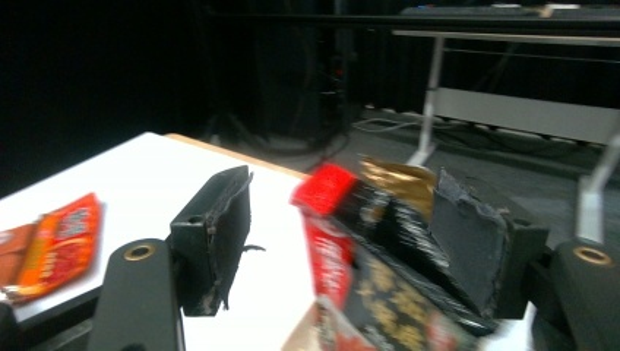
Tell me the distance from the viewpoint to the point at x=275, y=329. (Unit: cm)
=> Approx. 33.3 cm.
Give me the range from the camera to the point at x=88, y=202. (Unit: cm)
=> Approx. 51.3 cm.
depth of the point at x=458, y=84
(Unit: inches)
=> Approx. 68.7 in.
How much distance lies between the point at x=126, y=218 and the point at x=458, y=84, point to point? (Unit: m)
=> Approx. 1.764 m.
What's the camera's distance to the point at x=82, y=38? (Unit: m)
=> Approx. 1.163 m.
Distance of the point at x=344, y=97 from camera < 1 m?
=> No.
